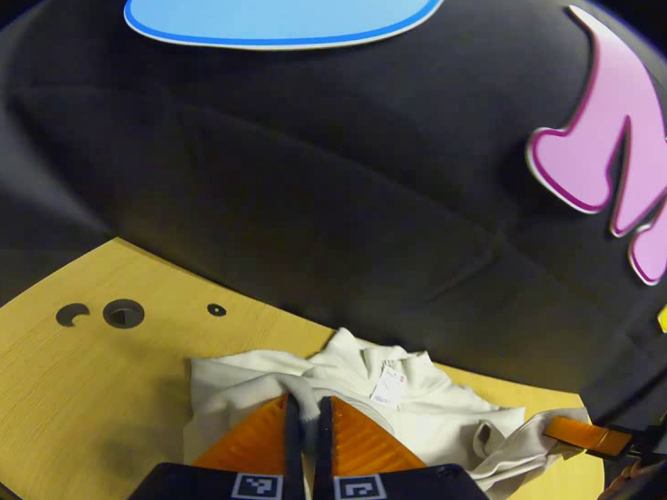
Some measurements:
Q1. Given the point at <240, 182> and the point at <436, 164>, return the one farther from the camera.
a) the point at <436, 164> b) the point at <240, 182>
A1. b

Q2. is the point at <83, 180> behind the point at <488, 130> depth-wise
a) No b) Yes
A2. b

Q3. How far back from the lens is the point at <369, 242>?
a) 8.1 cm b) 14.5 cm c) 26.1 cm
A3. c

Q4. Tell me: the point at <391, 461> or the point at <534, 404>, which is nearer the camera?
a) the point at <391, 461> b) the point at <534, 404>
A4. a

